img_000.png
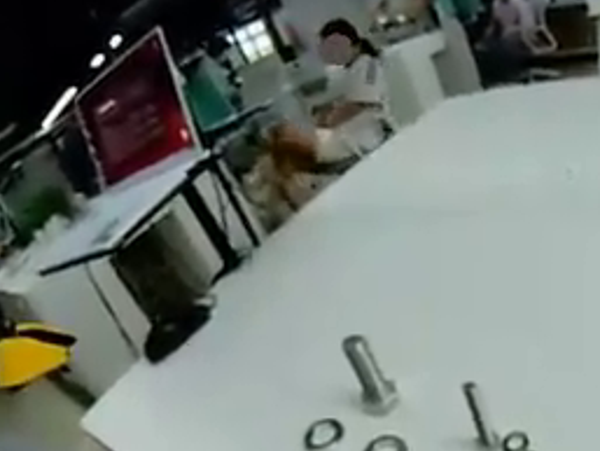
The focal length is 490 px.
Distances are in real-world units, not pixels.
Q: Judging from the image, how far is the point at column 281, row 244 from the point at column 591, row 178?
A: 0.494 m
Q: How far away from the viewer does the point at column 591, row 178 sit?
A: 0.576 m
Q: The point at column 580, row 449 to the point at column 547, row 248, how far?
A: 0.264 m
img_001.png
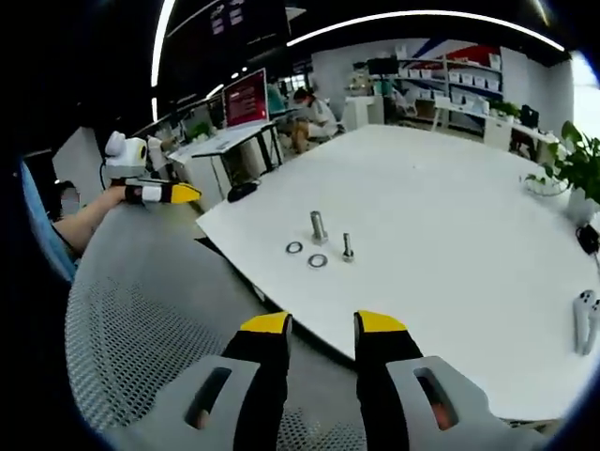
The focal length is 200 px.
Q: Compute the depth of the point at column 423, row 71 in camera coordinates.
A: 3.088 m
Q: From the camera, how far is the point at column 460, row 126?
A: 3.062 m
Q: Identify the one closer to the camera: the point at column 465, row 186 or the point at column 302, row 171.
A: The point at column 465, row 186
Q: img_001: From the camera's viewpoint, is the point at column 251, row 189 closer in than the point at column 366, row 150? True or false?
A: True
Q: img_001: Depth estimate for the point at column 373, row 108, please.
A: 3.279 m
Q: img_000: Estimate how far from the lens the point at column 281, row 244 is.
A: 0.828 m
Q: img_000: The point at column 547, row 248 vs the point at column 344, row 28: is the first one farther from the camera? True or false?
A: False
